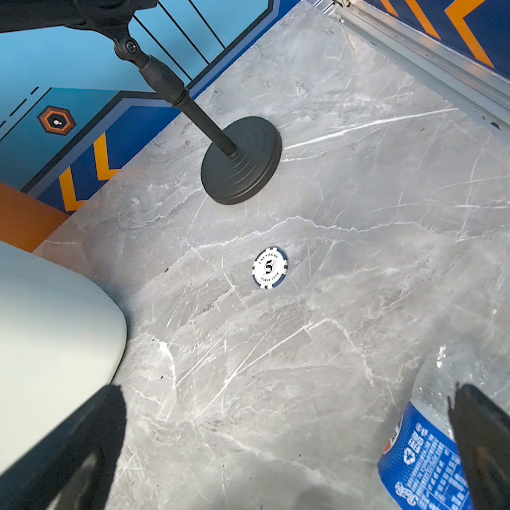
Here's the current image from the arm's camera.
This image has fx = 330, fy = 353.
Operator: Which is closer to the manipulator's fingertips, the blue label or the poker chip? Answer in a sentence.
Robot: The hand is nearer to either the blue label or the poker chip, and that one is the blue label.
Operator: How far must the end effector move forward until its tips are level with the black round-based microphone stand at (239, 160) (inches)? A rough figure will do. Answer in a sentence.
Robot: The approach depth from the fingertips to the black round-based microphone stand is about 12 inches.
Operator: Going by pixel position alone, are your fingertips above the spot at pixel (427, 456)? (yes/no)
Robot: Yes.
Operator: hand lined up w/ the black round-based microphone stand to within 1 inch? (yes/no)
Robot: No.
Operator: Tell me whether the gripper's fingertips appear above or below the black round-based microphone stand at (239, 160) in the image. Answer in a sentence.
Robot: In the image, the gripper's fingertips are below the black round-based microphone stand at (239, 160).
